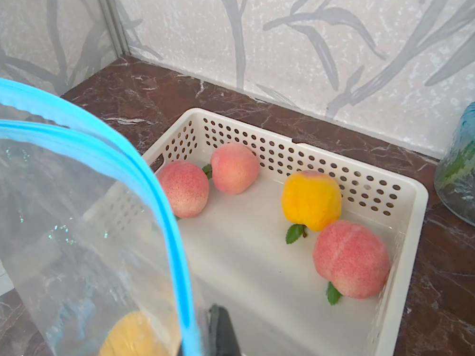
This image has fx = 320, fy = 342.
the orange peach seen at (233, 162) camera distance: 45.5 centimeters.
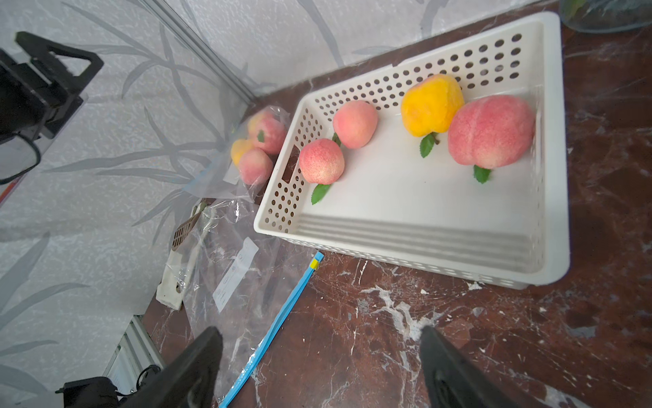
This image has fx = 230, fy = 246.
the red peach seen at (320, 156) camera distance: 35.8 centimeters.
